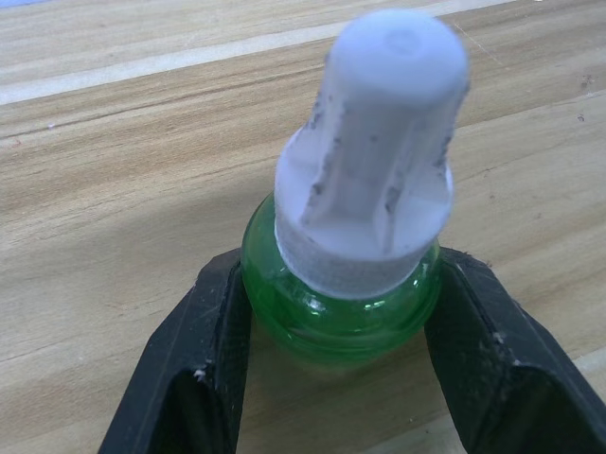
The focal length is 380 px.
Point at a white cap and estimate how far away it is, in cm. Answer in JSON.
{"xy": [342, 232], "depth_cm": 5.6}
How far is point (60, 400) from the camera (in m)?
0.09
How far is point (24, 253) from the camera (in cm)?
10.7
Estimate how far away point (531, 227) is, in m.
0.12
